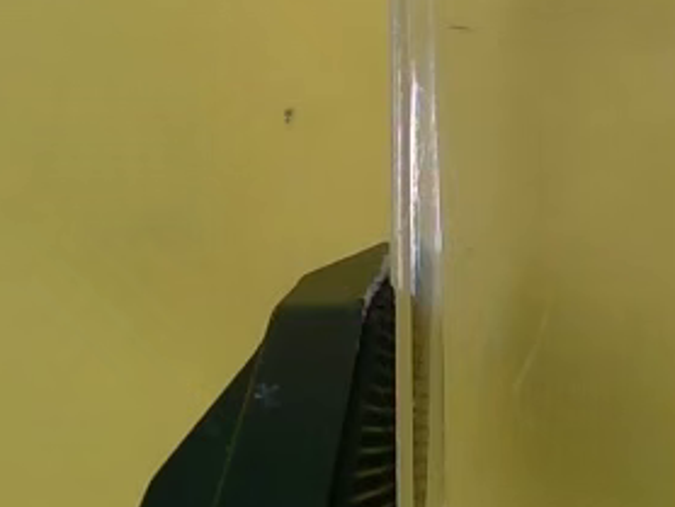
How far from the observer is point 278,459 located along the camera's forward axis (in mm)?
67

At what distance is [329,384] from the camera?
0.070m

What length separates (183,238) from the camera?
0.125 metres

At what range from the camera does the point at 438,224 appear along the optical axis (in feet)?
0.308

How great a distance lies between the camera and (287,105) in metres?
0.120

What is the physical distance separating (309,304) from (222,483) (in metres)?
0.017

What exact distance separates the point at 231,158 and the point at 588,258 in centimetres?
5.2

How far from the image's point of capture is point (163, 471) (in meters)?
0.069

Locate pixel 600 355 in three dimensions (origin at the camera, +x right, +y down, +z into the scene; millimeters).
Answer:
(25, 10, 90)

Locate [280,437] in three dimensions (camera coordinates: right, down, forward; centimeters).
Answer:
(-0.4, 1.3, 6.8)

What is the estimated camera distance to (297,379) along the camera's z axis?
0.071 meters

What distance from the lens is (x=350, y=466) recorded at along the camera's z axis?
0.066 metres

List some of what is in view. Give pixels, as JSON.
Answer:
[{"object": "clear rectangular plastic cover", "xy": [581, 263]}]
